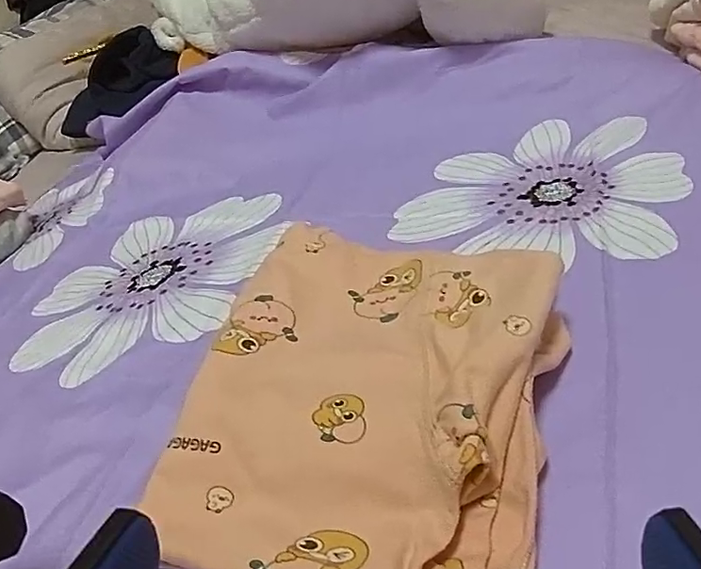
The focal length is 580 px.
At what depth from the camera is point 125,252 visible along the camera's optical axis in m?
0.53

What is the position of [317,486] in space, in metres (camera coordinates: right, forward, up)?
(-0.015, 0.241, -0.087)

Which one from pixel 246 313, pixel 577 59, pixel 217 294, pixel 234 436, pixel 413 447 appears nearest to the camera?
pixel 413 447

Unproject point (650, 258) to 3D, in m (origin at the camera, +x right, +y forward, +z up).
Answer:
(0.202, 0.355, 0.022)

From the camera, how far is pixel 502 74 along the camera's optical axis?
577 millimetres

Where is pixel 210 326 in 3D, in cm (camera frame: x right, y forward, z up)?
(-9.7, 39.3, -2.8)

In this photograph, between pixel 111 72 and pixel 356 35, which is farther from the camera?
pixel 111 72

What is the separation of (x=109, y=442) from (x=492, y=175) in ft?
1.21

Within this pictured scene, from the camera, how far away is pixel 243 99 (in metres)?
0.68

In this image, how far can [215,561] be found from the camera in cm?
22.4

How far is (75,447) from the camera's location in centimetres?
32.1

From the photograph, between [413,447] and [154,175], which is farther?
[154,175]

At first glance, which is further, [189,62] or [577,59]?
[189,62]

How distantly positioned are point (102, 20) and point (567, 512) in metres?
1.17

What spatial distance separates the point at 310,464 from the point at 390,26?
549mm

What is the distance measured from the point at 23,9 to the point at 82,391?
4.117ft

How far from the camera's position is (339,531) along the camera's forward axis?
0.23m

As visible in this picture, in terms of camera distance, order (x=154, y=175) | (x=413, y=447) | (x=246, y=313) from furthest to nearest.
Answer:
(x=154, y=175), (x=246, y=313), (x=413, y=447)

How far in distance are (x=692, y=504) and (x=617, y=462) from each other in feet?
0.14

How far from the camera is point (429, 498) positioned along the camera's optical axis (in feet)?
0.73

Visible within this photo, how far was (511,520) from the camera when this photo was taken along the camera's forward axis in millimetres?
211

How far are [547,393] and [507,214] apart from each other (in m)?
0.19

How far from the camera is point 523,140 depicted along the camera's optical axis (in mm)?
529
